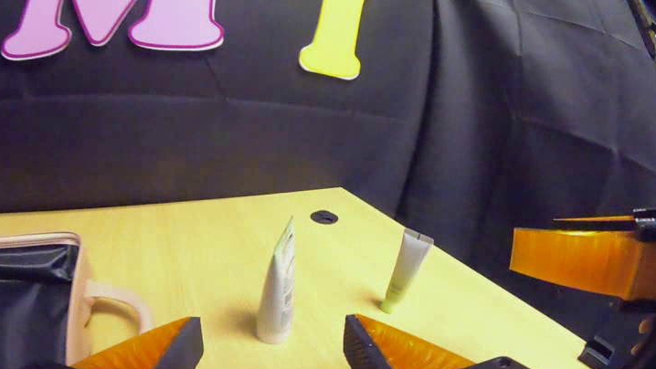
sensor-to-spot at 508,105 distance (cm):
61.9
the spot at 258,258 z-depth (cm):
40.7
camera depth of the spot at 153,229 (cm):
41.8
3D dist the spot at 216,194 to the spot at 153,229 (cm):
15.9
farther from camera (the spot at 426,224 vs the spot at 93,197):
spot at 426,224
